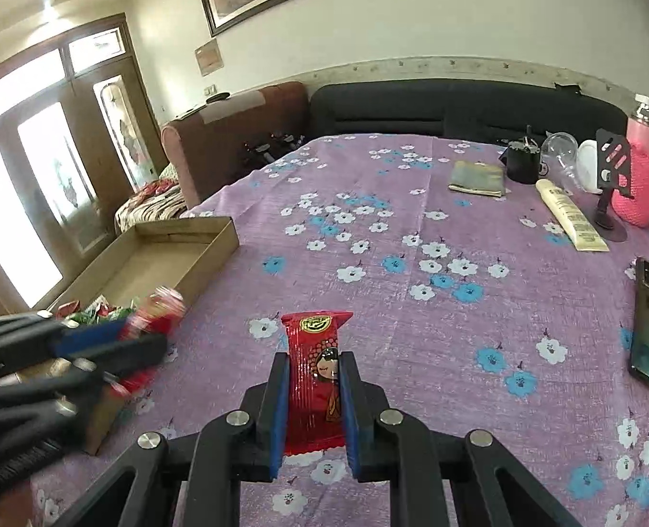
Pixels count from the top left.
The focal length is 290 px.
Question: does the brown armchair near <230, 138> exceed 80 inches in distance from the camera
[1] Yes [2] No
Answer: 2

Question: does the wallet near <478, 178> exceed 9 inches in distance from the camera
[1] Yes [2] No
Answer: 1

Question: does the cardboard box near <215, 248> exceed 6 inches in distance from the camera
[1] No [2] Yes
Answer: 2

Question: does the spot at <473, 387> exceed 10 inches in distance from the camera
[1] No [2] Yes
Answer: 1

Question: does the spot at <514, 320> exceed 3 inches in distance from the camera
[1] Yes [2] No
Answer: 1

